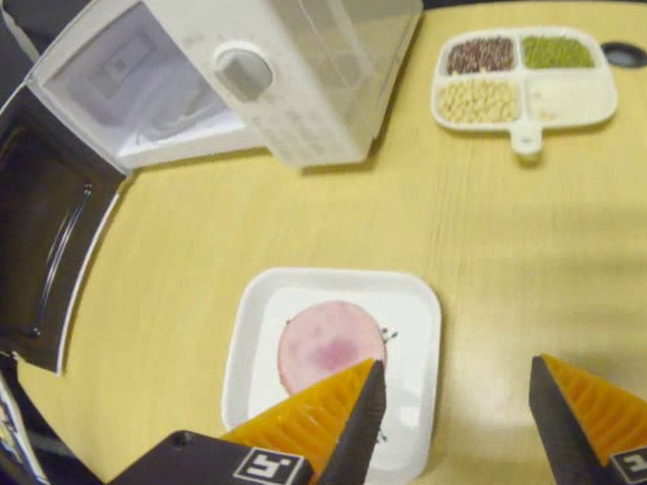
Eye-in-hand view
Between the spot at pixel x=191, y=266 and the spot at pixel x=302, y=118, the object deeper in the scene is the spot at pixel x=191, y=266.
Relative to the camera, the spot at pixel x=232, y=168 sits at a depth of 16 inches.
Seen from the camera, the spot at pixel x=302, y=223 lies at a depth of 12 inches.
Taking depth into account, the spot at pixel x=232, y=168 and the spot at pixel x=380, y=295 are 10 inches apart.
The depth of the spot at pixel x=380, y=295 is 10 inches.
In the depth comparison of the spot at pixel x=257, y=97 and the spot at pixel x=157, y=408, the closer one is the spot at pixel x=257, y=97.
